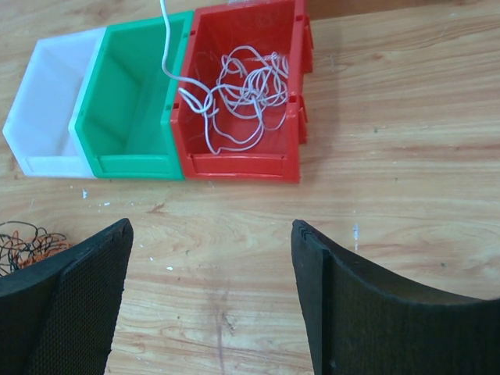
Horizontal move in the image needed to bring the white bin at (41, 141) to the red bin at (266, 25): right.
Sliding the red bin at (266, 25) over to the white bin at (41, 141) would move it in the image in this vertical direction: down.
